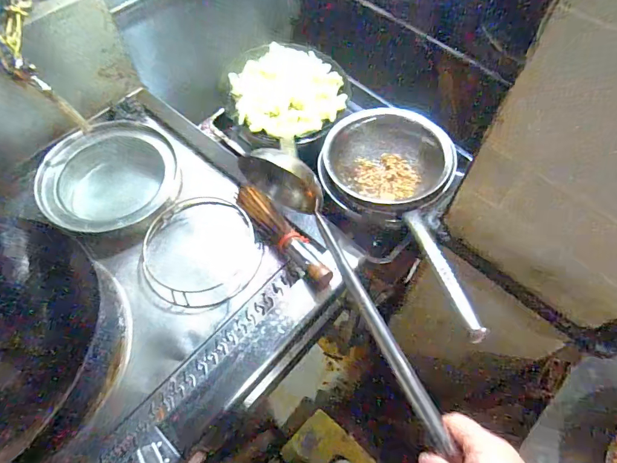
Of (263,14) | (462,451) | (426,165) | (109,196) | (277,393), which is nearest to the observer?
(462,451)

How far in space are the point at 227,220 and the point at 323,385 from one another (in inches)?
33.19

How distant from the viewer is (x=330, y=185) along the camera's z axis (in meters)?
0.861

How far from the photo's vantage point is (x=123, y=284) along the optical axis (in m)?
0.834

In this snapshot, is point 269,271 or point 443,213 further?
point 269,271

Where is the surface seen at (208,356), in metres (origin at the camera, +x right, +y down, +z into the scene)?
(-0.187, 0.234, 0.774)

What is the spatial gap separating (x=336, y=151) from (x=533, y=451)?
27.33 inches

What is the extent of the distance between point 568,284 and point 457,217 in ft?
0.691

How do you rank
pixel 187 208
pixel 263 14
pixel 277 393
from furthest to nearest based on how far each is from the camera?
pixel 277 393, pixel 263 14, pixel 187 208

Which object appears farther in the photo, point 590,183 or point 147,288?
point 147,288

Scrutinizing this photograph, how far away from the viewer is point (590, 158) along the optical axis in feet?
2.000

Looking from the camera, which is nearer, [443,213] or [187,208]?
[443,213]

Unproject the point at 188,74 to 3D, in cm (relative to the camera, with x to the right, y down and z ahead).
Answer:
(-36.9, -48.1, 127.4)

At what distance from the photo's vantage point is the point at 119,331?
2.585ft

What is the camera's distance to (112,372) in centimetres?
75.5

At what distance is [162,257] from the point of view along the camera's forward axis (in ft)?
2.884

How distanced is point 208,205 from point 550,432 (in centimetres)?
81.6

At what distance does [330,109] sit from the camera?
37.03 inches

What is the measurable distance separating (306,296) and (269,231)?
0.161 metres

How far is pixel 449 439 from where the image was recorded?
15.36 inches

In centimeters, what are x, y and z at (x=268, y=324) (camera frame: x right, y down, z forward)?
(-7.4, 17.2, 77.1)

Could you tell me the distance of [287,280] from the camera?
860 mm

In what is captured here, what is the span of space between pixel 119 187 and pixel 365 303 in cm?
85.1
